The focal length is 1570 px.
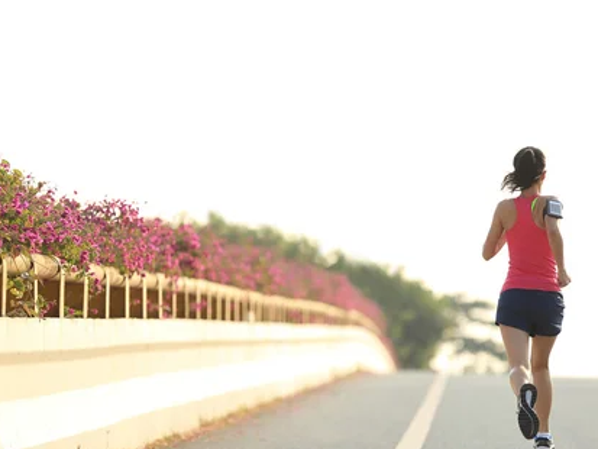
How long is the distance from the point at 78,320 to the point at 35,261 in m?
0.51

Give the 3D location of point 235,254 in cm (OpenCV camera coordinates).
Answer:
(-97, 45, 2388)

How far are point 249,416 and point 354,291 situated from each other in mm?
28778

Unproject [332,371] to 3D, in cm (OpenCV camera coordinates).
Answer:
(60, 266, 2832)

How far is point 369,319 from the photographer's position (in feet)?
154

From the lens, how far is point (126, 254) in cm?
1335

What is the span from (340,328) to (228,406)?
15.9 m

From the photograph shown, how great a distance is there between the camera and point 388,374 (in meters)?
34.0

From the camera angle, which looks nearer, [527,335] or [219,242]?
[527,335]

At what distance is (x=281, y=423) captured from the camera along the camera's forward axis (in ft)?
51.3

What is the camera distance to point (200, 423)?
14.6 m

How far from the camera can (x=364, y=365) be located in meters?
37.4

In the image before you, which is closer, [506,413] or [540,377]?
[540,377]

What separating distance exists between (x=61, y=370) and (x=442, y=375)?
813 inches

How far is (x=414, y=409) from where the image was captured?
18.2m

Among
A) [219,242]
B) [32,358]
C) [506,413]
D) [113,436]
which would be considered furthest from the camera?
[219,242]

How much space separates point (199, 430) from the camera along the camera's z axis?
14.3 metres

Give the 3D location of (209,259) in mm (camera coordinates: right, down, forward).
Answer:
(-1095, 433, 19180)

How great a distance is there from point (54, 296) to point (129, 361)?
116 centimetres

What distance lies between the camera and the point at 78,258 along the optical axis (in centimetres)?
1123

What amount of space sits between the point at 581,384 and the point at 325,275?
13.7 m

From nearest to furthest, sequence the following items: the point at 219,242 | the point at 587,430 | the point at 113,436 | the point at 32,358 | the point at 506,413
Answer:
the point at 32,358, the point at 113,436, the point at 587,430, the point at 506,413, the point at 219,242

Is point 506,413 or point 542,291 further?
point 506,413
